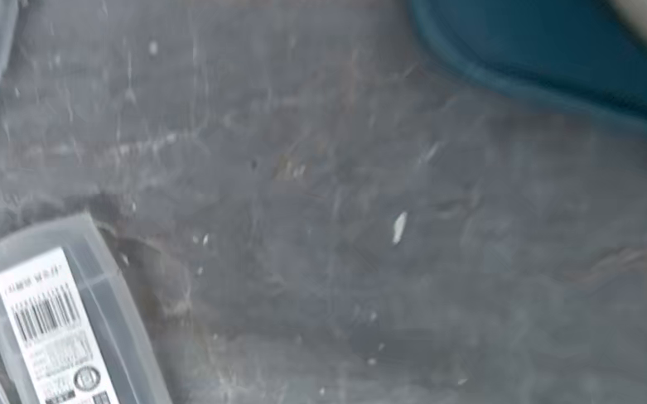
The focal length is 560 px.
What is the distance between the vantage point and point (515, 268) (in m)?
0.21

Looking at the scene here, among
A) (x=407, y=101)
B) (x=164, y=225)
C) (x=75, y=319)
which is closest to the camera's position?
(x=75, y=319)

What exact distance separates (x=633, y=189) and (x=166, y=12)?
157mm

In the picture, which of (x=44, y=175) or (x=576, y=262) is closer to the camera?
(x=44, y=175)

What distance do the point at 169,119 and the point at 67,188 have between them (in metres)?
0.04

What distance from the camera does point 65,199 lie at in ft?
0.59

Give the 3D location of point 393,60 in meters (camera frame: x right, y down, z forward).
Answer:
(0.018, -0.040, 0.209)

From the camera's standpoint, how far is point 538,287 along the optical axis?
21.2 centimetres

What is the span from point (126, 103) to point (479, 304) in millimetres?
132

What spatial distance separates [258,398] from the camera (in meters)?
0.19

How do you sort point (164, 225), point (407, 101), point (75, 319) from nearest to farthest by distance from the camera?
point (75, 319) → point (164, 225) → point (407, 101)

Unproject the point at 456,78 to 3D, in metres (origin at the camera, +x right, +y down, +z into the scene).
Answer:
(0.037, -0.034, 0.213)

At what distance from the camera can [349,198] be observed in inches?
7.93

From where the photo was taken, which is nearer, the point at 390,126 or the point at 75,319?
the point at 75,319

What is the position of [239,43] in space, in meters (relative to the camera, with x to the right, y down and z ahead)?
(-0.029, -0.048, 0.198)

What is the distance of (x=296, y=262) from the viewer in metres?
0.20

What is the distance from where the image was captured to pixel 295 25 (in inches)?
7.99

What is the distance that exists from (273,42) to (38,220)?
3.78 inches

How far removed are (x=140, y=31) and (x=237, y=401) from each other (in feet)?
0.40

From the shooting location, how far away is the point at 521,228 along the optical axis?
0.698 ft

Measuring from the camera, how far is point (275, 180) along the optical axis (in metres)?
0.20

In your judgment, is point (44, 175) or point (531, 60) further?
point (531, 60)

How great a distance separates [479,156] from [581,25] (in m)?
0.04
